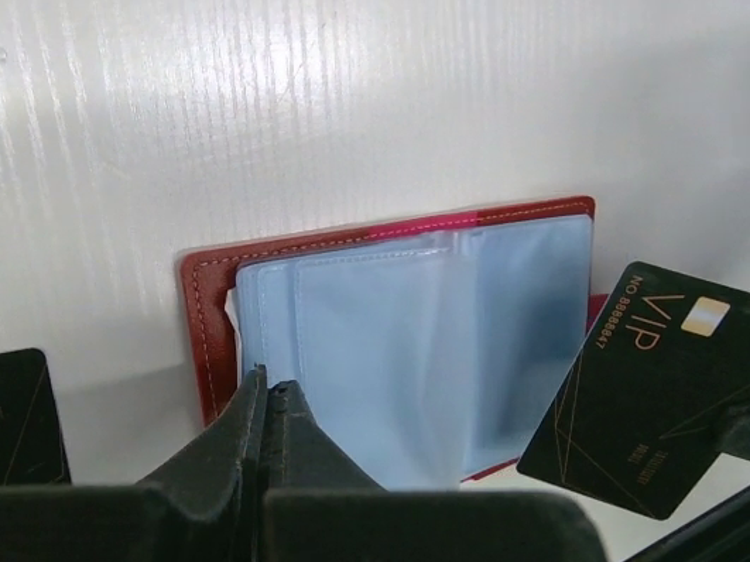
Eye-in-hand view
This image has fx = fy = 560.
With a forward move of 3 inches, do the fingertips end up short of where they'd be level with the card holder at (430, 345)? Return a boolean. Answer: False
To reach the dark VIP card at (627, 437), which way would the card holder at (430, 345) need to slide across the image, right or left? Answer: right
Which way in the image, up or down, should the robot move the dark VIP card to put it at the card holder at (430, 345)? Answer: up
